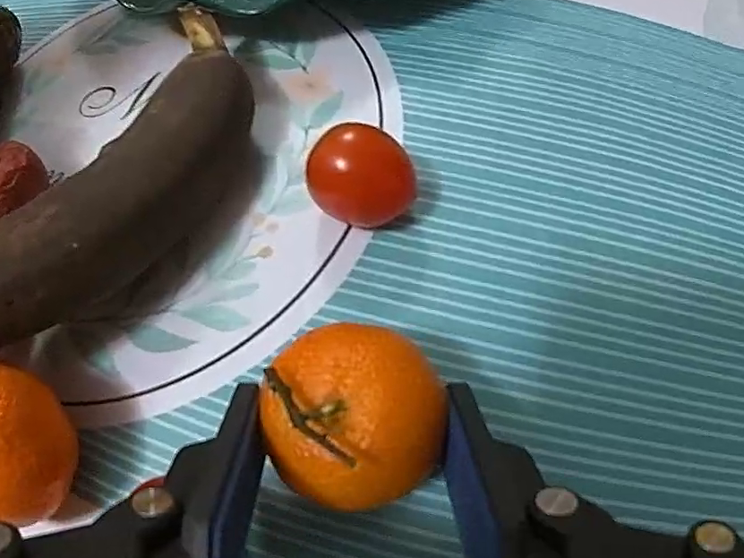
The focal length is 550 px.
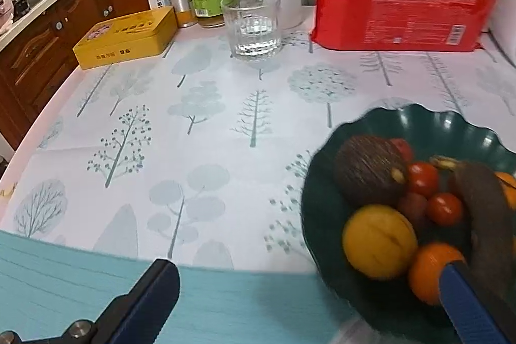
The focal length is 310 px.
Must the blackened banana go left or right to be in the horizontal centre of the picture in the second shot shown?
left
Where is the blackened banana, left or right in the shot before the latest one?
left
